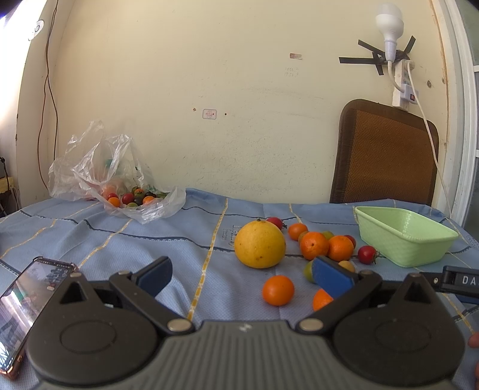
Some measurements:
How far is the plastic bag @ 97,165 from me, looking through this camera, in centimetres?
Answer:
The depth is 35.2 centimetres.
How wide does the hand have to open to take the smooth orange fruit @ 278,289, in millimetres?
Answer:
Looks like 30 millimetres.
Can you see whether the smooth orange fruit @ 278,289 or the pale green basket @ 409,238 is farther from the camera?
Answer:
Farther: the pale green basket
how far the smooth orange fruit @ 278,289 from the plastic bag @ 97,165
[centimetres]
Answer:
Estimated: 38.0 centimetres.
